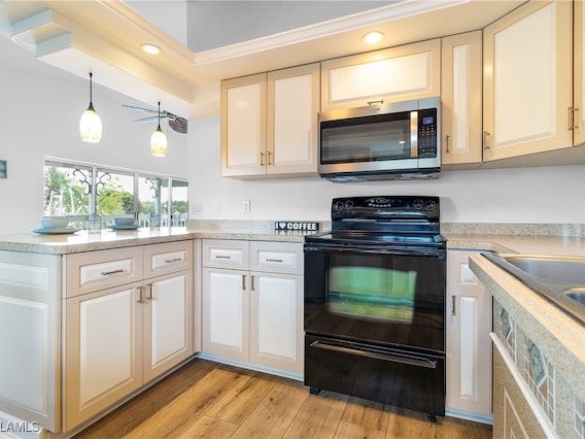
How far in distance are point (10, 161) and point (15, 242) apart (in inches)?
157

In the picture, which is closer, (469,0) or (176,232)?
(469,0)

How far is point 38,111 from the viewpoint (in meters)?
4.60

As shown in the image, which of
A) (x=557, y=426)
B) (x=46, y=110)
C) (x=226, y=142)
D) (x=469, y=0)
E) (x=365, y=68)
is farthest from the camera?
(x=46, y=110)

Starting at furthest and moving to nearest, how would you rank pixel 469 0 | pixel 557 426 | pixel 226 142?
pixel 226 142 > pixel 469 0 > pixel 557 426

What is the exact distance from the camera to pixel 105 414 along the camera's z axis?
1.66 meters

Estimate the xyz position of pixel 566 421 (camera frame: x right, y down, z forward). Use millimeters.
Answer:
(416, 307, 461)

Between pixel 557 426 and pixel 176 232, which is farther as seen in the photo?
pixel 176 232

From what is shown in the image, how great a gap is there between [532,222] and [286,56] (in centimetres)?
188

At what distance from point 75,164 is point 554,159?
6.13 metres

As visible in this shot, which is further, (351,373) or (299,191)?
(299,191)

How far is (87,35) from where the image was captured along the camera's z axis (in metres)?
1.74

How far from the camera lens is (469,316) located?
1568 mm

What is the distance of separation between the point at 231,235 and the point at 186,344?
821 mm

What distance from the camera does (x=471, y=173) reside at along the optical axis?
2.03 m

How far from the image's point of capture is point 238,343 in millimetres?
2100

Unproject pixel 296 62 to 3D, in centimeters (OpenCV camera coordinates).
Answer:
(3, -107, 212)

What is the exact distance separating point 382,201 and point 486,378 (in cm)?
114

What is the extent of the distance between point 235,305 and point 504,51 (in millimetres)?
2164

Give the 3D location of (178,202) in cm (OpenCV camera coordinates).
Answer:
(-274, -41, 751)

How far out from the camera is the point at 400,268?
1.62 m

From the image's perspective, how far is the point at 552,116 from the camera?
1.44 m

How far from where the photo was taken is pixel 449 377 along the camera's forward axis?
1.59 m
